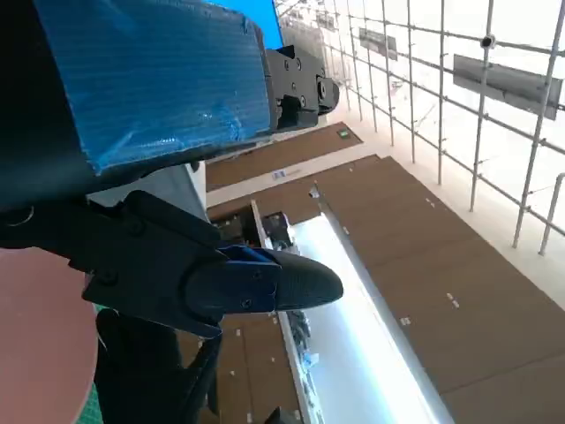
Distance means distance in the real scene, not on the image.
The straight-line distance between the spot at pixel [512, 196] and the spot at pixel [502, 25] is 1.2 m.
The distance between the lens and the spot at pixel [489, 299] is 2.0 m.
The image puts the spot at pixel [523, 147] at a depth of 2.5 m.
